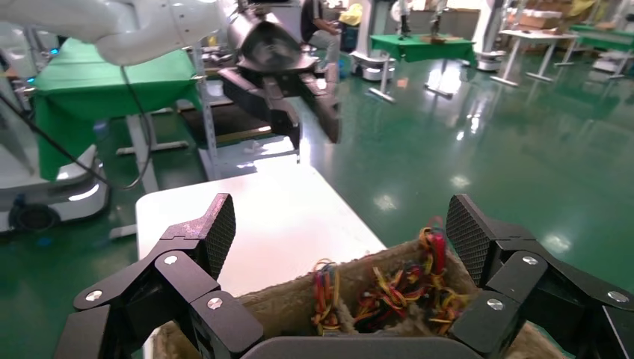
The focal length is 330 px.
Input: How far is the white table near (262, 217) from me, looking through this camera? Measure in meters. Format: JSON
Output: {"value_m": 0.95}
Input: Looking at this photo, what's the depth of the spot at pixel (550, 93)? Measure in meters. Format: JSON
Output: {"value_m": 4.43}
Input: How far are the spot at pixel (247, 161) and the white table near (262, 217) from each other? Measure in meters. Format: JSON
Output: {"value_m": 0.83}
Input: Report the point-to-point distance between the spot at pixel (10, 233) and the spot at pixel (466, 140). Measure in meters. Format: JSON
Output: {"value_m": 3.39}
Input: Say the depth of the spot at pixel (57, 92). Measure in meters. Format: JSON
Output: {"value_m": 1.17}
Input: The spot at pixel (247, 161) — depth? Measure in meters. Format: JSON
Output: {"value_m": 1.73}
